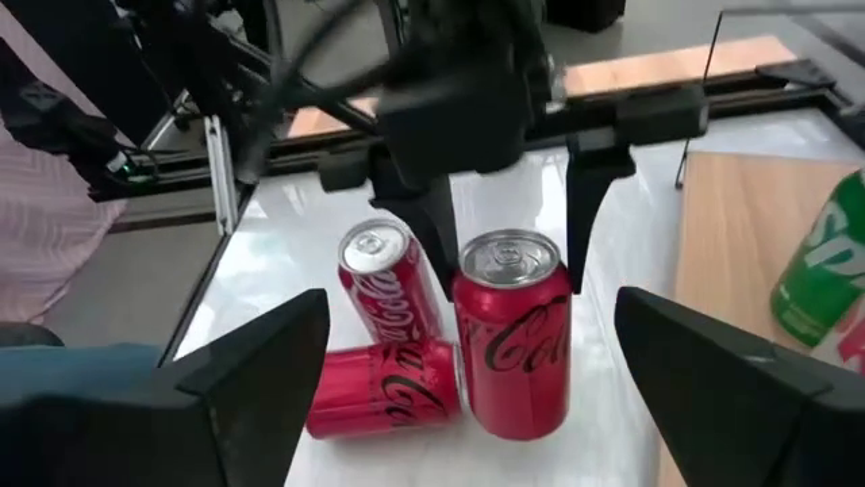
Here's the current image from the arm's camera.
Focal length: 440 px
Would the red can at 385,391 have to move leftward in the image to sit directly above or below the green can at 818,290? No.
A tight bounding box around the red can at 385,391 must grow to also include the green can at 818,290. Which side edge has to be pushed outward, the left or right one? Right.
